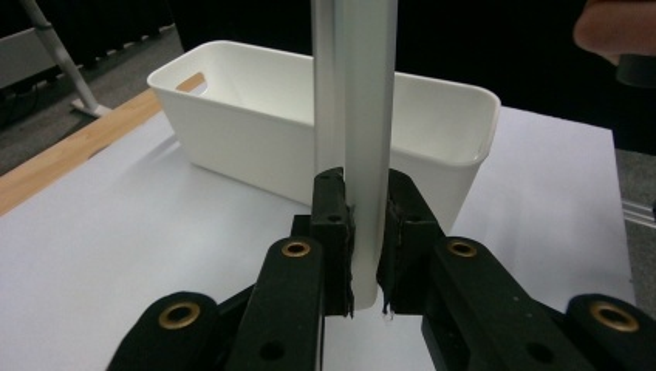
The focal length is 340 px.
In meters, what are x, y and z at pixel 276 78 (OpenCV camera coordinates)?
(-0.051, -0.106, 0.330)

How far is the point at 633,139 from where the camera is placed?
66.9 centimetres

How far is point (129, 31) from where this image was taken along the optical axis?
209.6cm

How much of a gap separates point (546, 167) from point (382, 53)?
341 mm

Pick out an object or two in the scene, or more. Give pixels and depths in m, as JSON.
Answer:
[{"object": "case", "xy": [364, 116], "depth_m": 0.067}, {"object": "white plastic bin", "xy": [256, 116], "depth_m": 0.246}]

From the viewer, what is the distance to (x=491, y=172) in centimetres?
33.0

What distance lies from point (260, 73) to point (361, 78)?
0.297 m

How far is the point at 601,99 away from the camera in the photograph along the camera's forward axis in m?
0.652

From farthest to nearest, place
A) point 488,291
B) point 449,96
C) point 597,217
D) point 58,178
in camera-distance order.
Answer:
point 58,178 → point 597,217 → point 449,96 → point 488,291

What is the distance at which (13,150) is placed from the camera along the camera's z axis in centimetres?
142.0

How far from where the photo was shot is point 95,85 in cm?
179.7

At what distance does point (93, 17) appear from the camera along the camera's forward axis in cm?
189.7

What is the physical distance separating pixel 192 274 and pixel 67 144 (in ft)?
0.976

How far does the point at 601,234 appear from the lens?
27.5 cm

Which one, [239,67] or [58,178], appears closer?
[239,67]

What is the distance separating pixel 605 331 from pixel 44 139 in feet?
6.337

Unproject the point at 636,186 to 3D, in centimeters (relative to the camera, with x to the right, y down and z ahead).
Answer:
(109.1, 0.1, 118.0)

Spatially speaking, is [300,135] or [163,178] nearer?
[300,135]
